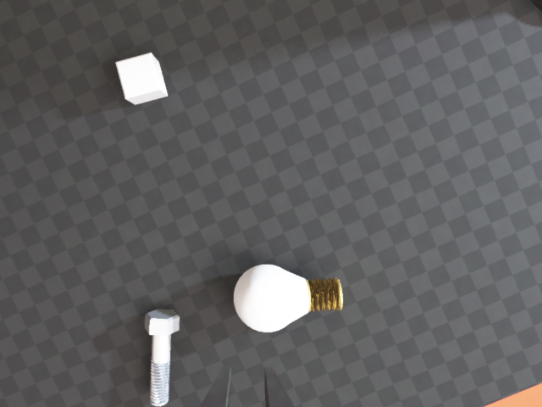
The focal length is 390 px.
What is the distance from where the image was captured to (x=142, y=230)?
0.321 m

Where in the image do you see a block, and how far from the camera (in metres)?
(141, 79), 0.284 metres

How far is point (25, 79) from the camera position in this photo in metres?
0.306

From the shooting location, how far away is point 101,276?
32.2cm

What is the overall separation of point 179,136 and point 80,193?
98 mm

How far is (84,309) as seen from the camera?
1.062 feet

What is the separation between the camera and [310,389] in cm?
34.0

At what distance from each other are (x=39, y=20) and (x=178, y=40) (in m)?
0.116

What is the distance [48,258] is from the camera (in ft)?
1.046

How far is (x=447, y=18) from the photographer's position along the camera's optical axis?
32.1 centimetres

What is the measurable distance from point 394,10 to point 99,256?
1.041 feet

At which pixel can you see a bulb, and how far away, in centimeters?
(281,297), 28.2 centimeters

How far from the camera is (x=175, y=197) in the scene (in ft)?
1.052

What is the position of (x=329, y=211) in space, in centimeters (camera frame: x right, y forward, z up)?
(4.8, 32.8, -0.7)

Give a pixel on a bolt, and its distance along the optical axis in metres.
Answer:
[161, 354], 0.310 metres

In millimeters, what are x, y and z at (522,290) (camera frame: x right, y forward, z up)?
(210, 342, -73)

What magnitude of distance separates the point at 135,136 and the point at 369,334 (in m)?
0.261
